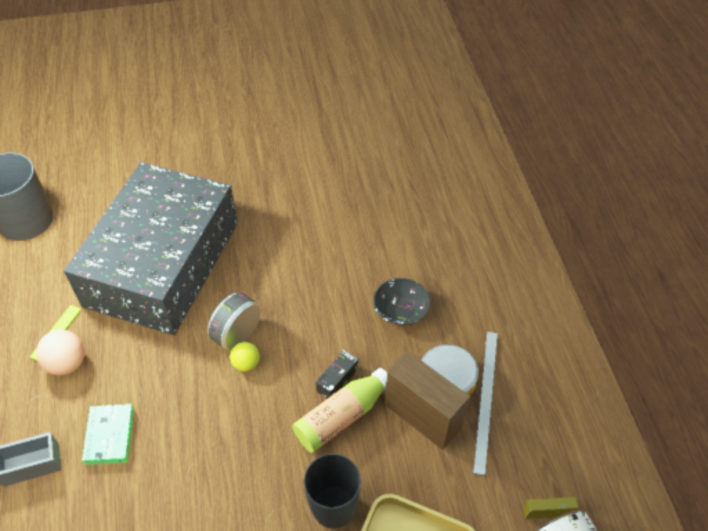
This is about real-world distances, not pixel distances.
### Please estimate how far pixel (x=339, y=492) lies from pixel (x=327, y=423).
approx. 93 mm

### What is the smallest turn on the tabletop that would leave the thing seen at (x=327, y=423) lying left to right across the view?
approx. 39°

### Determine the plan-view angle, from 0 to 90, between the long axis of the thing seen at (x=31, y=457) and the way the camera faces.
approx. 72°

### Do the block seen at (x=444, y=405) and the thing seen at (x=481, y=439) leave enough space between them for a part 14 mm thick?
yes

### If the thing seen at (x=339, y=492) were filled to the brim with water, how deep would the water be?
approx. 92 mm

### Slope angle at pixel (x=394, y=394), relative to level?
approx. 90°

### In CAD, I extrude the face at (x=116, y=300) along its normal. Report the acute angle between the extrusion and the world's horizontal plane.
approx. 0°

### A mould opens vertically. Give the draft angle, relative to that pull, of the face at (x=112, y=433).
approx. 90°

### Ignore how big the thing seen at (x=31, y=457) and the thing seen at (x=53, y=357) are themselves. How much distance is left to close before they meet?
approx. 97 mm

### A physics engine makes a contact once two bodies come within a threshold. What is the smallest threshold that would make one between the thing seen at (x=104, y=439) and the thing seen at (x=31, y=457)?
approx. 32 mm

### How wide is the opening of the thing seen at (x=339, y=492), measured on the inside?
approx. 68 mm

